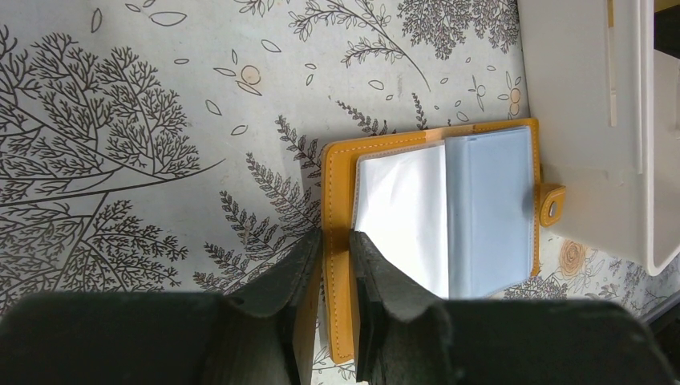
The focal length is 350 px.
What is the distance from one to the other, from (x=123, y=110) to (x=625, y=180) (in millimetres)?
236

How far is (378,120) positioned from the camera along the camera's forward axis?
0.16 metres

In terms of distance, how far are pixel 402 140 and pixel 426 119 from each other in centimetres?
2.7

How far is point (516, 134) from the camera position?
0.19 metres

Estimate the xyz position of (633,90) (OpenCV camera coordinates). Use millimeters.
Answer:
(143, -52, 167)

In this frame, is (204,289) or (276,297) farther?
(204,289)

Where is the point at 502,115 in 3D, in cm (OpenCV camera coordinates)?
(9.7, -4.9, 20.7)

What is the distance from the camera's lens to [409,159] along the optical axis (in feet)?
0.54

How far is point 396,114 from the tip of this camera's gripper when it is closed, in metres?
0.07

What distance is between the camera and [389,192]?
0.16 m

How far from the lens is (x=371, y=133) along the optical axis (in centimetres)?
16.3

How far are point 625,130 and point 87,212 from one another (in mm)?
241

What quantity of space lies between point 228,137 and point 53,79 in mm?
54

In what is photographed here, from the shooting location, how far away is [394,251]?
169 millimetres

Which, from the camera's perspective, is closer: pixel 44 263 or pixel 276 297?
pixel 276 297

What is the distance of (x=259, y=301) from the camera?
7.3 cm

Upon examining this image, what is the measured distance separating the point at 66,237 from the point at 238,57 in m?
0.09

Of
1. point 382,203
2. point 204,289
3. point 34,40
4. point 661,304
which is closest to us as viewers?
point 34,40

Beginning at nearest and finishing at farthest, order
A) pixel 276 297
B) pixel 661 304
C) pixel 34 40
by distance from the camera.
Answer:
pixel 276 297, pixel 34 40, pixel 661 304

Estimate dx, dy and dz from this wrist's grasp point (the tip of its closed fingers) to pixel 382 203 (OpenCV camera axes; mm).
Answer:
(21, -15, 11)

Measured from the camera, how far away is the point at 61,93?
0.344ft

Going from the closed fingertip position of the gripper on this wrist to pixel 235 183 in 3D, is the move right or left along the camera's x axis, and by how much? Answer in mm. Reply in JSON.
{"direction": "left", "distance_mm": 39}

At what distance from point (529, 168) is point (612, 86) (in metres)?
0.06

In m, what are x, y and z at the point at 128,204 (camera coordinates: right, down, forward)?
(-0.073, 0.003, 0.118)

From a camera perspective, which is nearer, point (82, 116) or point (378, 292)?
point (378, 292)

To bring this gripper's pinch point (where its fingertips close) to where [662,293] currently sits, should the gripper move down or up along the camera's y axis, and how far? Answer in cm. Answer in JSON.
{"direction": "down", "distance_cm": 9.2}

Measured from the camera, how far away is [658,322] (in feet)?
1.26
